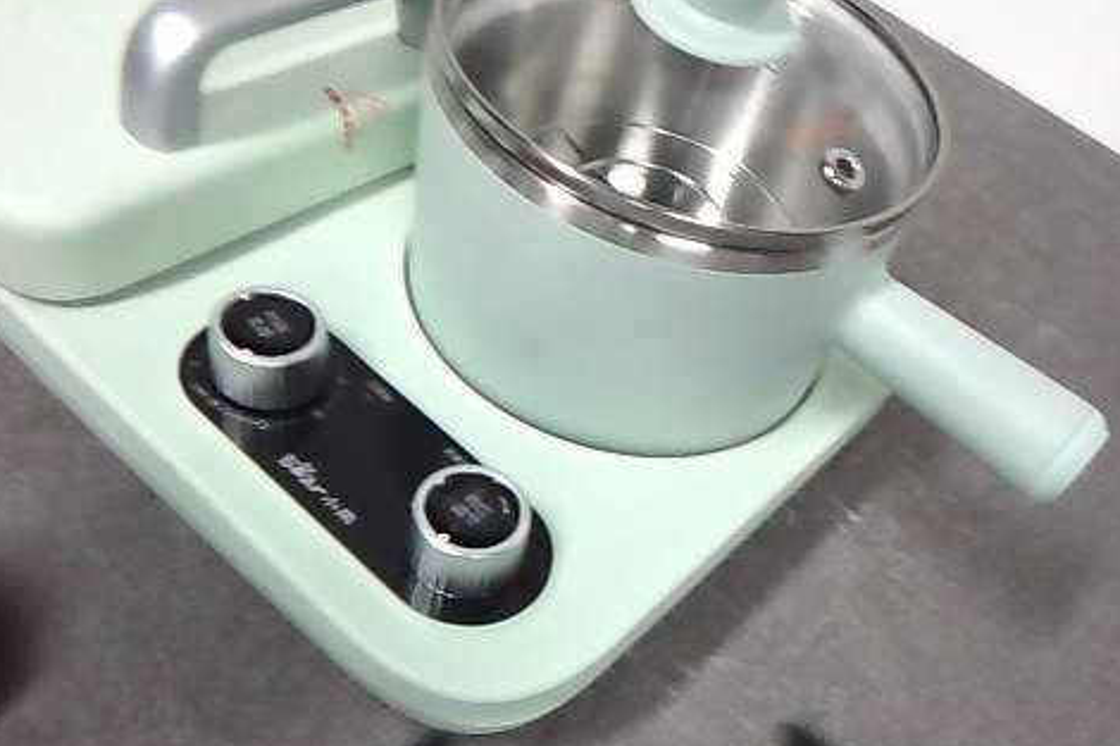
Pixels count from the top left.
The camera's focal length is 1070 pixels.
Question: Left or right: which way does the pot handle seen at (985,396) travel to reach the small knob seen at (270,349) in this shot?
Answer: Left

Question: Is the pot handle over 4.7 cm across? Write 1 for yes and 0 for no.
Answer: 0

Question: Would you say the small knob is narrower than 5.9 cm? Write 1 for yes and 0 for no.
Answer: 1

